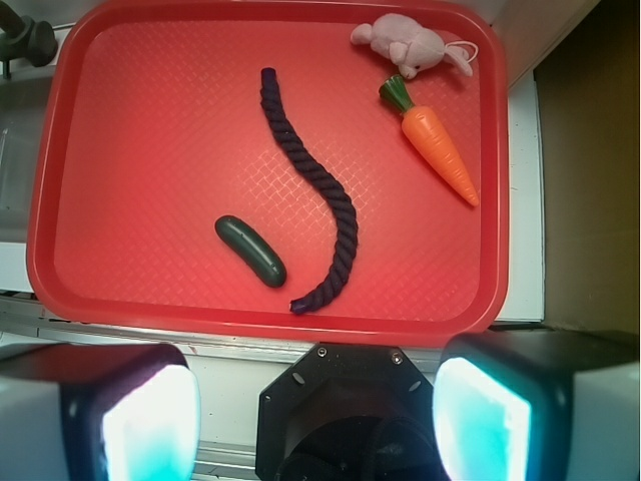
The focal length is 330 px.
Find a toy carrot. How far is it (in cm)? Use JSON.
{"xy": [437, 151], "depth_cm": 27.3}
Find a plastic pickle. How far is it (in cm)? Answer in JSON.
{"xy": [251, 252], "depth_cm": 27.2}
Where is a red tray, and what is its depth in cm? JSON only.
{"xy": [151, 310], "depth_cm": 28.1}
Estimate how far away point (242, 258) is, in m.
0.28
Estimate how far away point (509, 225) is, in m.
0.27
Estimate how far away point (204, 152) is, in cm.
29.9
